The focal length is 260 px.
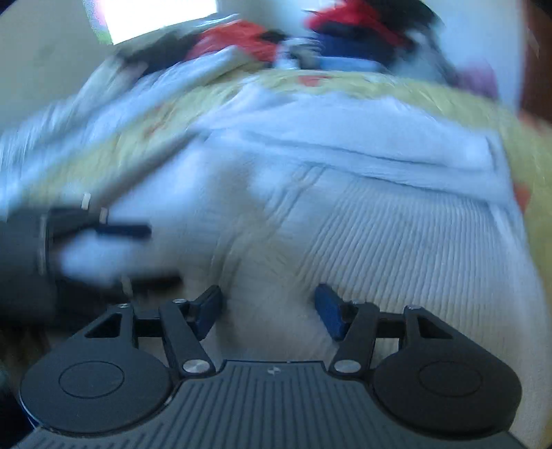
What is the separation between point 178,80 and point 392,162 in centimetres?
57.7

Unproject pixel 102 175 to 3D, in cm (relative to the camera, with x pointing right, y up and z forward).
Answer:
(-27.3, 9.2, 34.3)

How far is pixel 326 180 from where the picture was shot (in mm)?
236

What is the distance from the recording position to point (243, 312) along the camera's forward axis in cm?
15.0

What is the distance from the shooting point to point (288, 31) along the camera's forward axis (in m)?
2.05

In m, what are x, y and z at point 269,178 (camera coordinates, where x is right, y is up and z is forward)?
(-0.003, 0.053, 0.250)

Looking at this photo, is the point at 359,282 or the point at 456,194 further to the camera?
the point at 456,194

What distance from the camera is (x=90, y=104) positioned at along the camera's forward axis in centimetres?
50.0

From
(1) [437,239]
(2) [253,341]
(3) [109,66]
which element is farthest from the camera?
(3) [109,66]

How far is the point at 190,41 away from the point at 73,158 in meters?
0.81

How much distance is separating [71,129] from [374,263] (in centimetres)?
72.9

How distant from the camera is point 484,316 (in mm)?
120

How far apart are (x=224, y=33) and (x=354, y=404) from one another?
117.1cm

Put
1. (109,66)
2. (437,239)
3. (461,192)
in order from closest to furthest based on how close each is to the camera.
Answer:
(437,239), (461,192), (109,66)

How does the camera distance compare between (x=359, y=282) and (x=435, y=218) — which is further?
(x=435, y=218)

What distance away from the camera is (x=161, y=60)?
833 millimetres

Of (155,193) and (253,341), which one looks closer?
(253,341)

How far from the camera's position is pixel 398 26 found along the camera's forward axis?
111.8cm

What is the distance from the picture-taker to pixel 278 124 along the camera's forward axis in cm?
31.7

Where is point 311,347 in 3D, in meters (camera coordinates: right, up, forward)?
(0.021, -0.061, 0.128)

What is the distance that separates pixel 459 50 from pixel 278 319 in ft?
7.45

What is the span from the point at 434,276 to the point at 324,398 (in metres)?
0.14

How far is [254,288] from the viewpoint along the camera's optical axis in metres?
0.16
